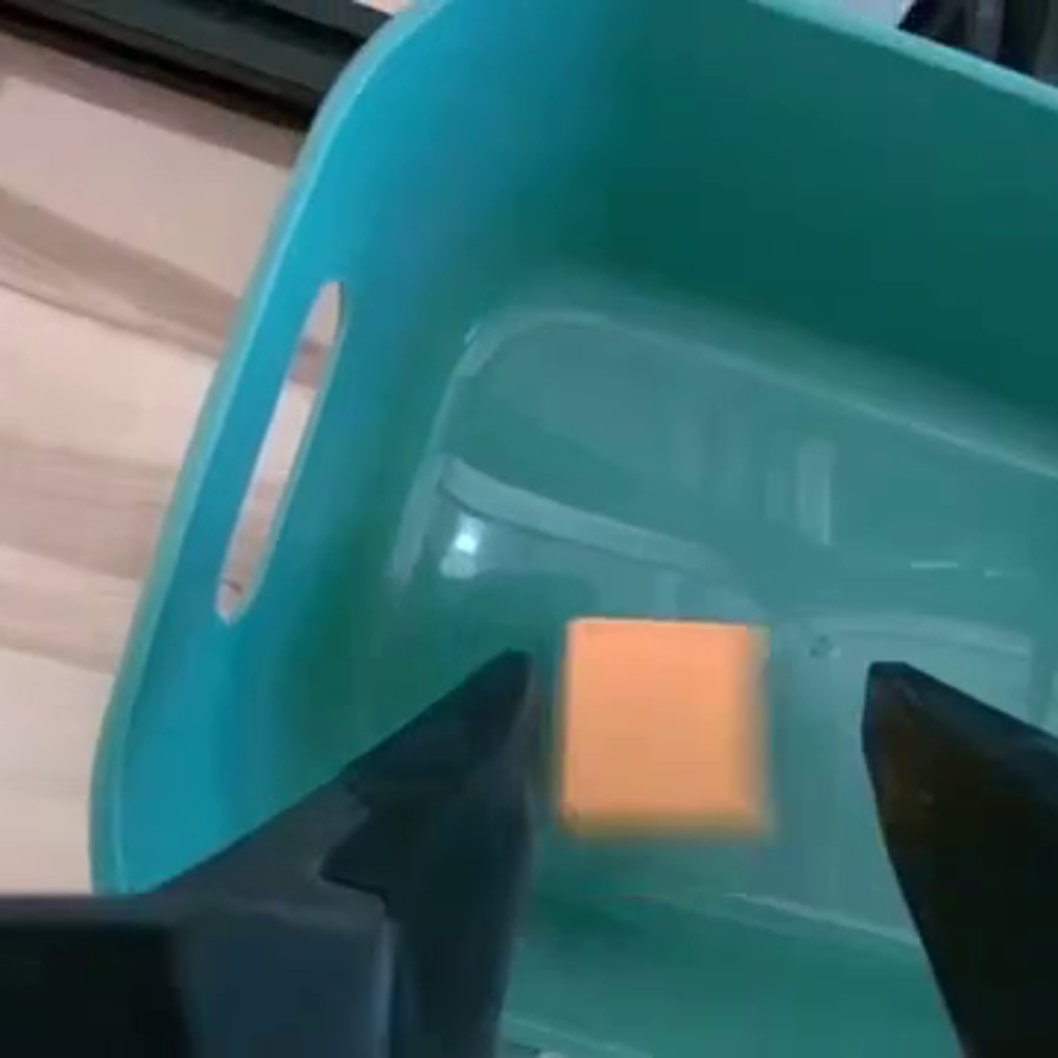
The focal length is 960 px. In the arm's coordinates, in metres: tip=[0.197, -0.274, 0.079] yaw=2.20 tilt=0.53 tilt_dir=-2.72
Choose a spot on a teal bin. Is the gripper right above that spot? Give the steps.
Teal bin: at (342, 218)
Where the gripper would land: (624, 697)
Error right in the image ≈ -0.046 m
Error up in the image ≈ 0.061 m
Image right, in the arm's axes = (cos(yaw), sin(yaw)) = (cos(2.20), sin(2.20)) = (-0.589, 0.808)
Image up, in the arm's axes = (-sin(yaw), cos(yaw)) = (-0.808, -0.589)
Move = error right × image right + error up × image up = -0.046 × (-0.589, 0.808) + 0.061 × (-0.808, -0.589) = (-0.022, -0.073) m
New position = tip + move = (0.197, -0.274) + (-0.022, -0.073) = (0.175, -0.347) m
Distance to move = √((-0.022)² + (-0.073)²) = 0.076 m
Lined up (within 0.02 m)? 0.076 ≥ 0.02, so no
